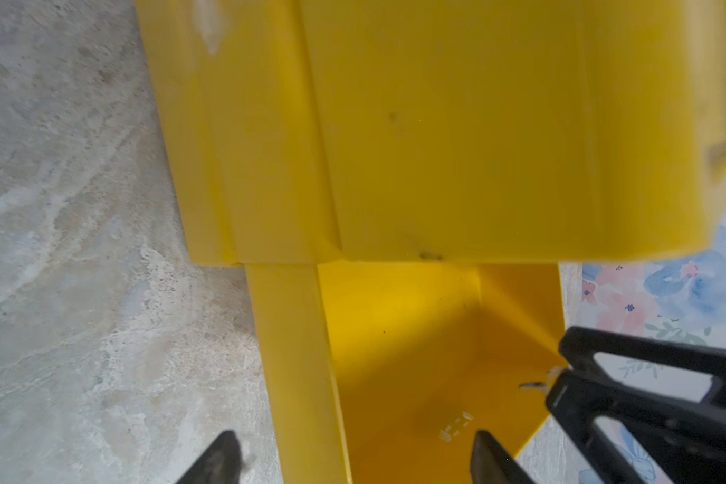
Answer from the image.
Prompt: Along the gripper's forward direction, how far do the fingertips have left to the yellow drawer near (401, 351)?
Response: 12.3 centimeters.

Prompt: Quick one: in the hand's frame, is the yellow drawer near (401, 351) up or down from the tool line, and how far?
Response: 8.4 centimeters down.

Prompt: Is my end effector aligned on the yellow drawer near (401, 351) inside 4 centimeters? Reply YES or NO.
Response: NO.

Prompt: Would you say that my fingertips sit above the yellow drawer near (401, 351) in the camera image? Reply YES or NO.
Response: NO.

